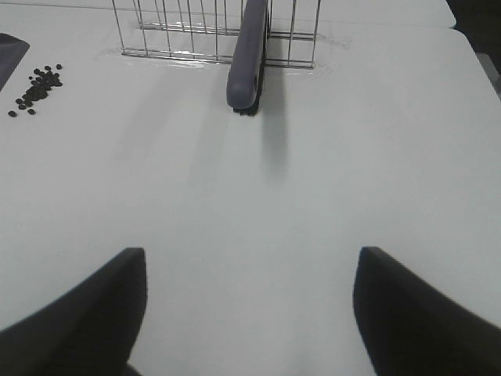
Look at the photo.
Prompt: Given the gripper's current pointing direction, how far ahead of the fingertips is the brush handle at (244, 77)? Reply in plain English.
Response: In the gripper's forward direction, the gap from the tips to the brush handle at (244, 77) measures 27.1 centimetres.

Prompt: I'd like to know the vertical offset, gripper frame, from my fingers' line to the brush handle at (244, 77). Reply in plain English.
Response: In the tool frame, the up-or-down offset from the tool line to the brush handle at (244, 77) is 2.6 centimetres up.

